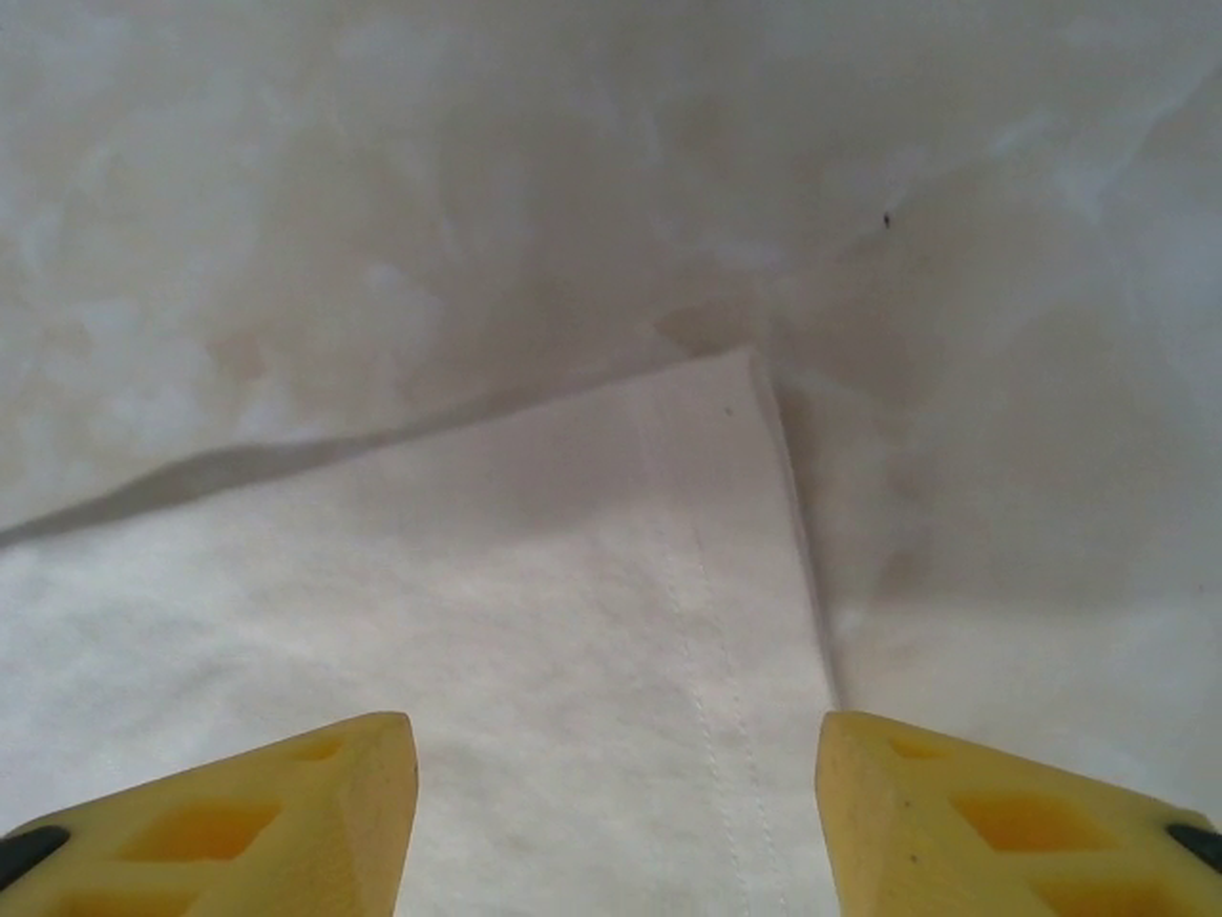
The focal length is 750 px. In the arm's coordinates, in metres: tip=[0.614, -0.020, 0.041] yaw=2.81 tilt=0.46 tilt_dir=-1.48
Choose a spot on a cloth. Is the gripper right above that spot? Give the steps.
Cloth: at (566, 581)
Spot straight below the gripper: (647, 683)
Offset right in the image ≈ -0.013 m
Offset up in the image ≈ 0.016 m
Image right, in the arm's axes = (cos(yaw), sin(yaw)) = (cos(2.81), sin(2.81)) = (-0.946, 0.326)
Image up, in the arm's axes = (-sin(yaw), cos(yaw)) = (-0.326, -0.946)
Move = offset right × image right + offset up × image up = -0.013 × (-0.946, 0.326) + 0.016 × (-0.326, -0.946) = (0.007, -0.019) m
Goal = tip + move = (0.614, -0.020) + (0.007, -0.019) = (0.621, -0.039) m
Distance to move = √(0.007² + (-0.019)²) = 0.02025 m
Lined up (within 0.02 m)? 0.02025 ≥ 0.02, so no
